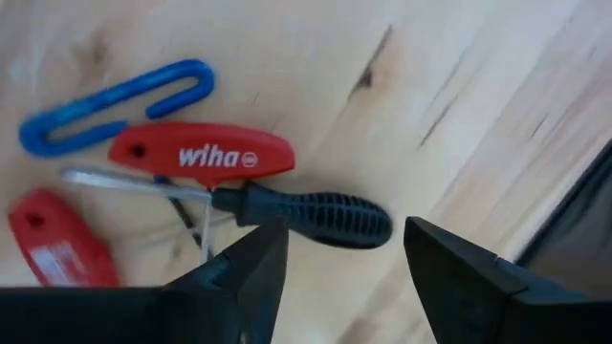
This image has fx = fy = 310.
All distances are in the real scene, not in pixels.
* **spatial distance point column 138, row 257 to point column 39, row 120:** 7.4 cm.
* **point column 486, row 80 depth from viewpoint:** 17.3 cm.
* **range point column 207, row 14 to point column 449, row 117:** 13.5 cm.
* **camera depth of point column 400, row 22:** 14.9 cm.
